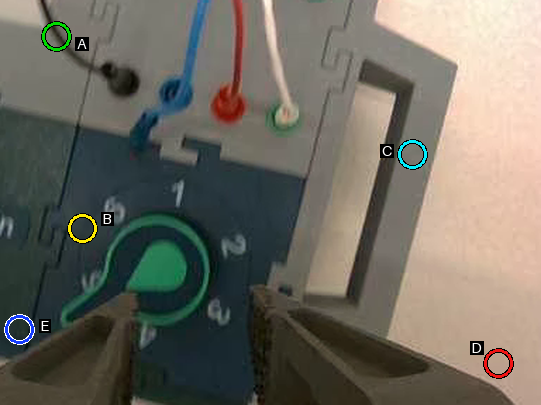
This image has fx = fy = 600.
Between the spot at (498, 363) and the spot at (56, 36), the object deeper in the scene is the spot at (498, 363).
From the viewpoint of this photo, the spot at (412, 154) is 25.5 cm away.
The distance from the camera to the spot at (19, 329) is 24.7 cm.
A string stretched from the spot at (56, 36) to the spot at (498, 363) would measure 28.1 cm.
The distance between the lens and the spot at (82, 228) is 24.8 cm.
